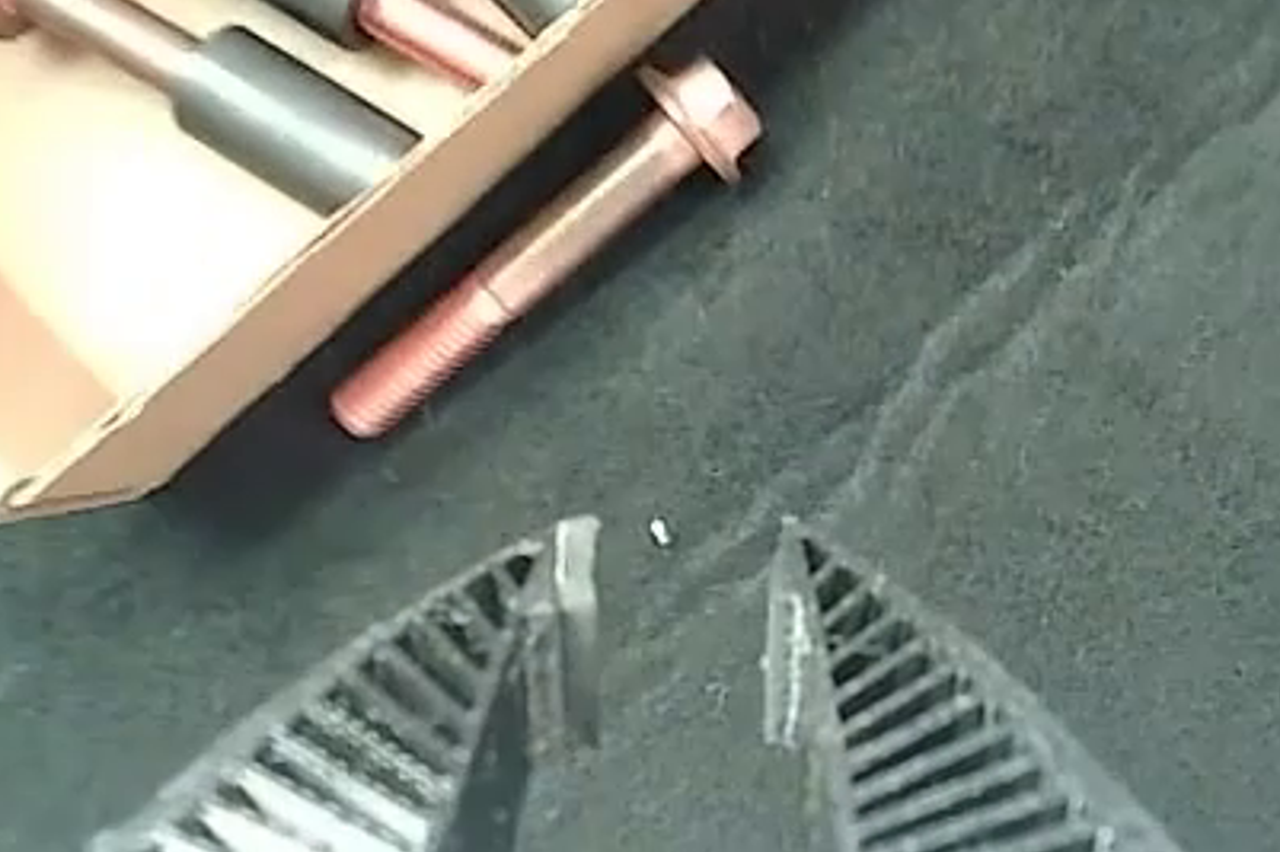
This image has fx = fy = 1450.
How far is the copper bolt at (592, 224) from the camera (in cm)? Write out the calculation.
Real span ≈ 6.0 cm
Endpoints: (415, 407), (729, 85)
Span in pixels = √((729 - 415)² + (407 - 85)²) = 450 px
Depth = focal length × real span / span in pixels = 1450 × 6.0 / 450 = 19.3 cm
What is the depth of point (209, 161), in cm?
19.4
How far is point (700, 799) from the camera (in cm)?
19.2
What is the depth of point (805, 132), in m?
0.187
